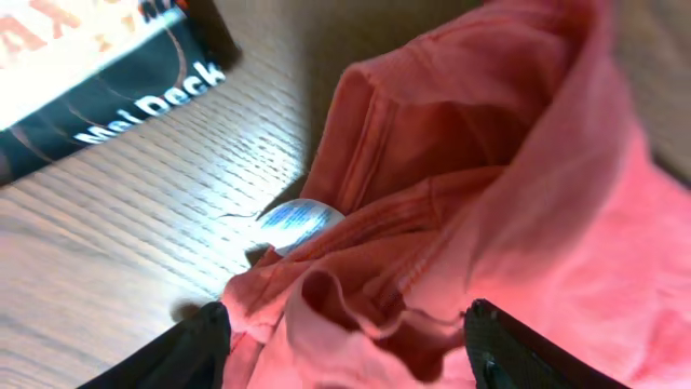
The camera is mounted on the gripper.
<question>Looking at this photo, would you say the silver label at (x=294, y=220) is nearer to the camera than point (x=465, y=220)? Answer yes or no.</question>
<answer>No</answer>
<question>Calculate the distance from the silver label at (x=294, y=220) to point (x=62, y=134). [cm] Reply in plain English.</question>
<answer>Roughly 8.6 cm in a straight line.</answer>
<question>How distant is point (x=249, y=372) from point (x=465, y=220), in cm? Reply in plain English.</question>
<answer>Roughly 11.2 cm in a straight line.</answer>
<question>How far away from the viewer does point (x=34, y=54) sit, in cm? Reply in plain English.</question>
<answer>Roughly 10.3 cm from the viewpoint.</answer>
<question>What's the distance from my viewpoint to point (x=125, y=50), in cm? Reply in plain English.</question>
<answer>I'd estimate 10.8 cm.</answer>
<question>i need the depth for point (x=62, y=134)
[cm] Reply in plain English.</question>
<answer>Point (x=62, y=134) sits about 11.7 cm away.</answer>
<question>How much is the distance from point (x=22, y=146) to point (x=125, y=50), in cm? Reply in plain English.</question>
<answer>Looks like 5.0 cm.</answer>
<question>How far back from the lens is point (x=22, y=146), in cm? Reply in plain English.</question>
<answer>Its depth is about 11.6 cm.</answer>
